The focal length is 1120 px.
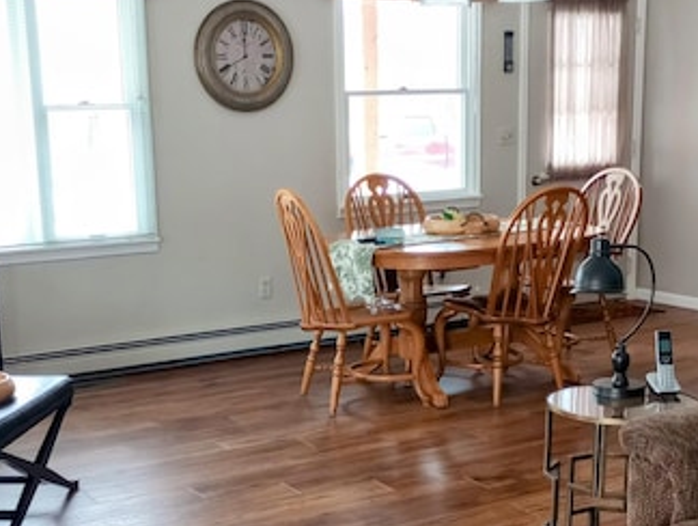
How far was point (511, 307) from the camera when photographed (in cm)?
496

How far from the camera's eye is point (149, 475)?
404 cm

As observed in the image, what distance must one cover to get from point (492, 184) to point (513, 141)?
0.30 m

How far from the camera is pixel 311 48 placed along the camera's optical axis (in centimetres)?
617

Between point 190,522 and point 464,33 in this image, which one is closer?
point 190,522

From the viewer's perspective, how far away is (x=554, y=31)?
278 inches

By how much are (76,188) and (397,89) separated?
6.49 feet

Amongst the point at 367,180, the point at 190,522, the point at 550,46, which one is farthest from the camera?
the point at 550,46

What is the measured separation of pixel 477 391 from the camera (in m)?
5.19

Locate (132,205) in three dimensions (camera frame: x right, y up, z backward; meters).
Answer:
(-1.11, 0.29, -5.78)

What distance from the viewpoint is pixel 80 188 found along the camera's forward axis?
5.63 meters

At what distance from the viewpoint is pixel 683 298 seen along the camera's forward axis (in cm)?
726

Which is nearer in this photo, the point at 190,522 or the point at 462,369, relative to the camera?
the point at 190,522

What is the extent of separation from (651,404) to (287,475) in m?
1.63

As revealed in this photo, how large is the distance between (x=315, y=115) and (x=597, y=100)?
206 cm

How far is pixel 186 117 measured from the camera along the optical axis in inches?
229

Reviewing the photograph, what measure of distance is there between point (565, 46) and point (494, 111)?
680 mm

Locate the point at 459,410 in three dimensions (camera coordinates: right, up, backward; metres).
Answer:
(0.48, -0.64, -4.86)

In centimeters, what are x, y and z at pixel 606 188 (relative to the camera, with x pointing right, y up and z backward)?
(139, 40, -614)

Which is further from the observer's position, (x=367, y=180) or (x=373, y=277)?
(x=367, y=180)

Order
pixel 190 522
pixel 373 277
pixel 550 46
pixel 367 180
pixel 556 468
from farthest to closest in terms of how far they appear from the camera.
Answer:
1. pixel 550 46
2. pixel 367 180
3. pixel 373 277
4. pixel 190 522
5. pixel 556 468

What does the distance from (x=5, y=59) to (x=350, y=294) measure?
2026 mm

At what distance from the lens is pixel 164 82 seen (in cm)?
573
